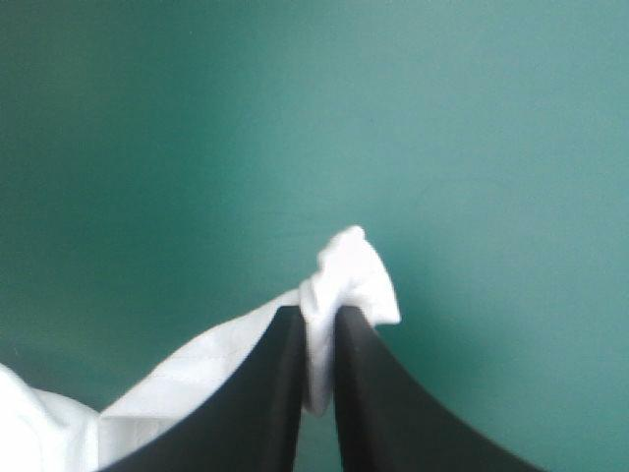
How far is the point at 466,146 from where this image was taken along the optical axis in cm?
19.5

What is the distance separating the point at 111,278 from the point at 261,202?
0.07 metres

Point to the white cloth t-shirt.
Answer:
[356,274]

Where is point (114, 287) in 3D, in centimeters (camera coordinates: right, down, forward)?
(-8.6, 3.2, 21.2)

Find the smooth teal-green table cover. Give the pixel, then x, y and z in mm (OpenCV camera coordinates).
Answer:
[198,129], at (-51, -37, 214)

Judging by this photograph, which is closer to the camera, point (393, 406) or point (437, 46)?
point (393, 406)

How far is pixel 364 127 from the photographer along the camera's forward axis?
7.97 inches

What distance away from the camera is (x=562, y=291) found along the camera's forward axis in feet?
0.60

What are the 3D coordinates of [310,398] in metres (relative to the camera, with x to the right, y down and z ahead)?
(-0.001, 0.045, 0.118)

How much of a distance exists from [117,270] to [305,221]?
8.5 cm

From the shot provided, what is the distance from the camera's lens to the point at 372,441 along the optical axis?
66 millimetres

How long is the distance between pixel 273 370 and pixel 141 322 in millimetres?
139

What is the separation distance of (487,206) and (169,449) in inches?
6.22

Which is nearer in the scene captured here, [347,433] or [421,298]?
[347,433]

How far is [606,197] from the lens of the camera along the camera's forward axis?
0.604 ft

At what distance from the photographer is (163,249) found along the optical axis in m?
0.21

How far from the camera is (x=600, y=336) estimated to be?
0.18 m

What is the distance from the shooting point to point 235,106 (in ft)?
0.70
